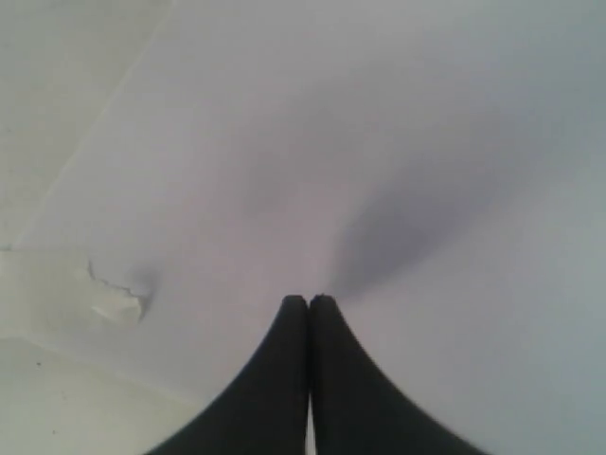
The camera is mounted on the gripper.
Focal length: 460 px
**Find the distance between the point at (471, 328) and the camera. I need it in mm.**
about 166 millimeters

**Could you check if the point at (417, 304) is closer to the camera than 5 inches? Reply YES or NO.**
NO

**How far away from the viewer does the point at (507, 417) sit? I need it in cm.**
about 17.5 centimeters

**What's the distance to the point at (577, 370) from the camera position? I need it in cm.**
about 18.4 centimeters

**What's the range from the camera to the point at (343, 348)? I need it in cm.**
about 8.9 centimeters

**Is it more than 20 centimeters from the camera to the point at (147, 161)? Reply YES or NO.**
NO

